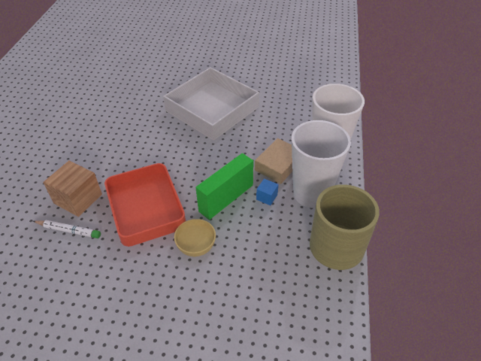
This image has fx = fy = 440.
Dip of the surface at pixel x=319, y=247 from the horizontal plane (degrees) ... 89 deg
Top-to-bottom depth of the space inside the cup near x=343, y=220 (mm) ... 71 mm
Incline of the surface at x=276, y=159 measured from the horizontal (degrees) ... 0 deg
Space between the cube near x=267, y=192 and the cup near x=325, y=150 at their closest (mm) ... 19 mm
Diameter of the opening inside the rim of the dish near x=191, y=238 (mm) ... 48 mm
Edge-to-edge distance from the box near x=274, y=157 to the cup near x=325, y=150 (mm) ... 16 mm
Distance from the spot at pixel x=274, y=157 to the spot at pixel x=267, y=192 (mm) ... 65 mm
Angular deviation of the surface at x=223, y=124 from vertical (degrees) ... 0 deg
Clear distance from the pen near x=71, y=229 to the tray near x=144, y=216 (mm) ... 20 mm
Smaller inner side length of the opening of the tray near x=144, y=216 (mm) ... 80 mm
